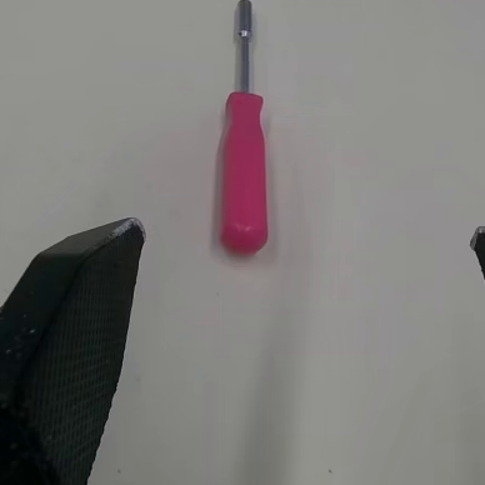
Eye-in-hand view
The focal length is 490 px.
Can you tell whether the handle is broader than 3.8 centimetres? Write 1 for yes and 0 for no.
0
